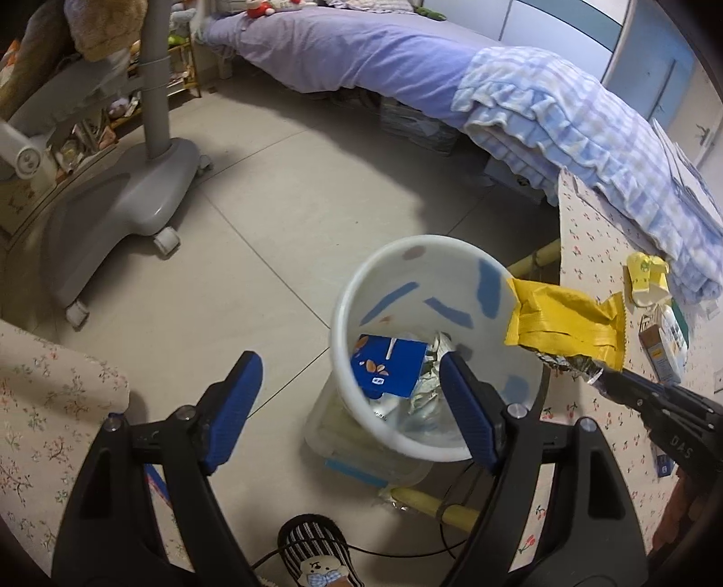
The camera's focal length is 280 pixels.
Prompt: What's the depth to the yellow wrapper @ (564, 325)?
Response: approximately 0.14 m

Prompt: how much deeper in the frame is pixel (179, 134) than the bed @ (361, 45)
Response: approximately 0.29 m

Prompt: How far away from the viewer does the blue carton @ (388, 368) sit?
Response: approximately 0.30 m

Prompt: Looking at this photo, is the white bin @ (429, 241) or pixel (576, 217) farther from where the picture was taken?
Response: pixel (576, 217)

Prompt: Tell me the distance from the viewpoint to pixel (549, 89).
Response: approximately 0.29 m

Prompt: Which of these two is further from the camera: pixel (218, 306), pixel (173, 109)?
Response: pixel (173, 109)

Prompt: Find the distance between the yellow wrapper @ (564, 325) and the white bin @ (429, 241).
Response: approximately 0.14 m

